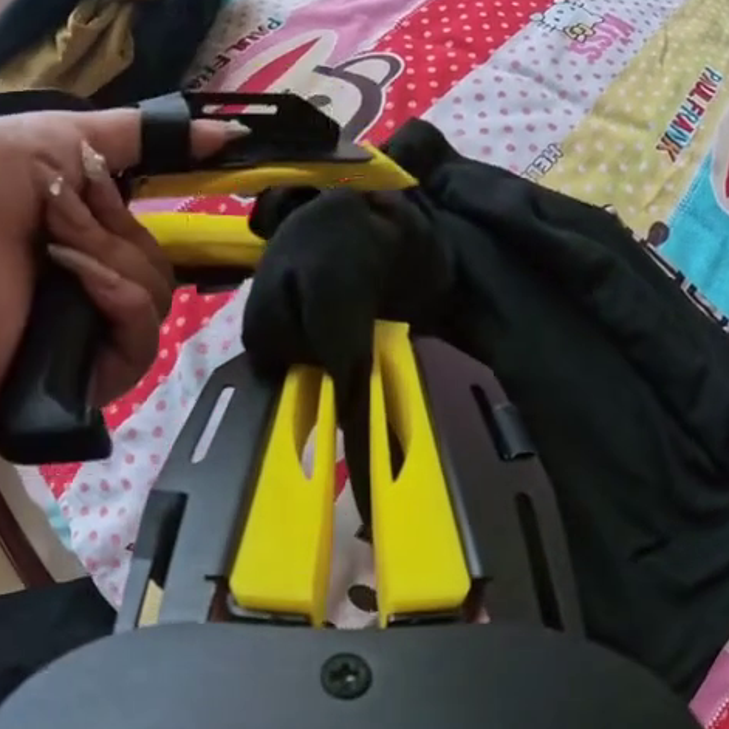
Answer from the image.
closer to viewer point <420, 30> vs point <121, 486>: point <121, 486>
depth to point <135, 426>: 31 centimetres
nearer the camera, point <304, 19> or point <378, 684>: point <378, 684>
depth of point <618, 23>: 34 centimetres
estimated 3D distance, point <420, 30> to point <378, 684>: 51 centimetres
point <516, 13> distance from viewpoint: 36 centimetres
